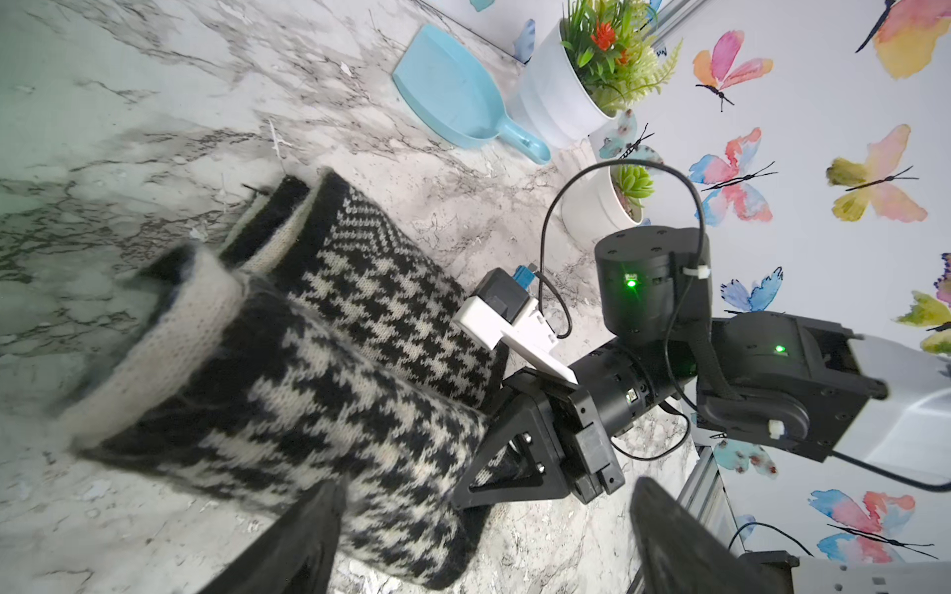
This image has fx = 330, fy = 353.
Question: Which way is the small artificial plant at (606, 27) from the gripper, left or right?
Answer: Right.

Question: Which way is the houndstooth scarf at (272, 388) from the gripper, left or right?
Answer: Left.

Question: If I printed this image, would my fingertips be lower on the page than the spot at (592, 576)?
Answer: No.

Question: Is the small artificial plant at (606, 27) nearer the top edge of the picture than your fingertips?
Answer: Yes.

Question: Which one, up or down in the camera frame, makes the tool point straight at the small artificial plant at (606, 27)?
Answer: Up.

